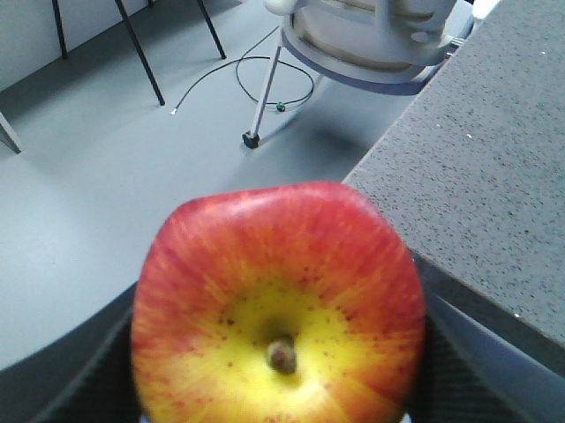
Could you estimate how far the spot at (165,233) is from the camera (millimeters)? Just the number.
92
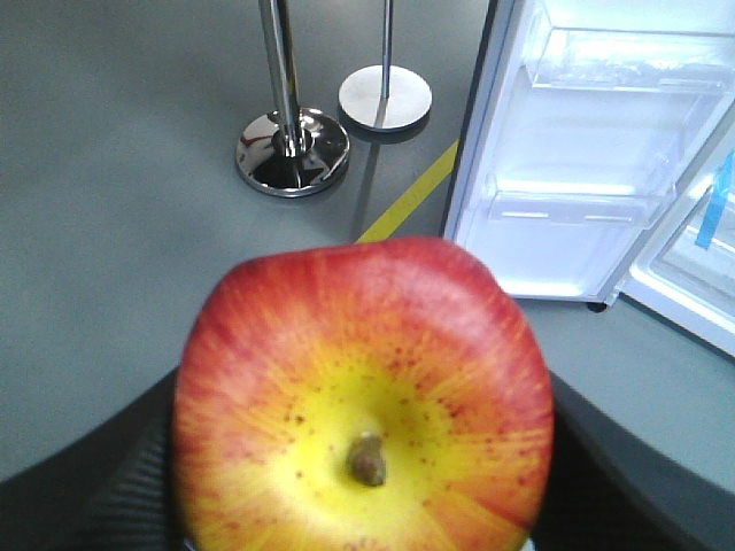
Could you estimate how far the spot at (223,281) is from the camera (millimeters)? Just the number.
101
